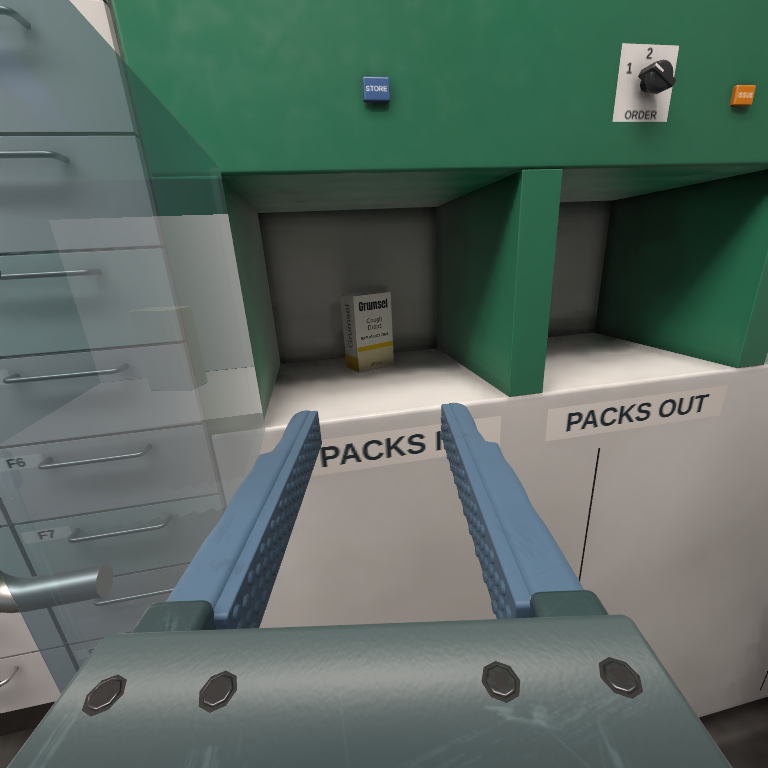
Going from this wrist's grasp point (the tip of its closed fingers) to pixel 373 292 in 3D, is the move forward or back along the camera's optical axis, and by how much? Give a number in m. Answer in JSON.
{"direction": "forward", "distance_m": 0.473}

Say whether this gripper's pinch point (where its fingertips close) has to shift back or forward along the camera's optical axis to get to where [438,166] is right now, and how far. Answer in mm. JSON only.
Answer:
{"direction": "forward", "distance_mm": 224}

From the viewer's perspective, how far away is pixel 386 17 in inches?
13.53

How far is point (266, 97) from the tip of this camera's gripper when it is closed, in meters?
0.354

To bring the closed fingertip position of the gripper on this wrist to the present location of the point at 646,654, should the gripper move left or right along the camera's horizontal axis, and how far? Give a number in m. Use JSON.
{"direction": "right", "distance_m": 0.037}

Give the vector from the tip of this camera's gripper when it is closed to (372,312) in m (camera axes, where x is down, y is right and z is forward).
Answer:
(-0.139, -0.018, 0.459)

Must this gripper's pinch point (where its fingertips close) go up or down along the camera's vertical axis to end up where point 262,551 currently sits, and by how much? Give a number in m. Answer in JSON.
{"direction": "down", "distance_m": 0.022}

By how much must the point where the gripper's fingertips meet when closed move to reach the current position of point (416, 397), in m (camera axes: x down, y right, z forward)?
(0.001, 0.047, 0.347)

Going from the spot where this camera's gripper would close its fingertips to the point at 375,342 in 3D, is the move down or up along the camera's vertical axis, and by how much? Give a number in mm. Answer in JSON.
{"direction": "up", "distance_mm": 90}

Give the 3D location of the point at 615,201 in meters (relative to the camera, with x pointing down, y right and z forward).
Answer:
(-0.364, 0.462, 0.738)

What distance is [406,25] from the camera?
34.8 cm

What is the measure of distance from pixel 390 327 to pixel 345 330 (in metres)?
0.080

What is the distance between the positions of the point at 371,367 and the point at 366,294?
0.412 feet

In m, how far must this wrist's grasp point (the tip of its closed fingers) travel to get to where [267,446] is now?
0.324

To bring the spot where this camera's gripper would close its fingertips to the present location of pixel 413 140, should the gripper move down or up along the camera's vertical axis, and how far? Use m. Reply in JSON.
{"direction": "up", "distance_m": 0.268}

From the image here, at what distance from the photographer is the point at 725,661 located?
2.645 feet

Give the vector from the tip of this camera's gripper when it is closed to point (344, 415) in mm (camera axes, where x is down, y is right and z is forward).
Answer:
(22, -48, 301)

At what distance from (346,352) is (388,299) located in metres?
0.119

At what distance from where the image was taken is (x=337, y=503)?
497 mm

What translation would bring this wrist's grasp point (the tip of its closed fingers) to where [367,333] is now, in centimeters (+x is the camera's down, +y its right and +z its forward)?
(-10.4, -2.7, 46.3)
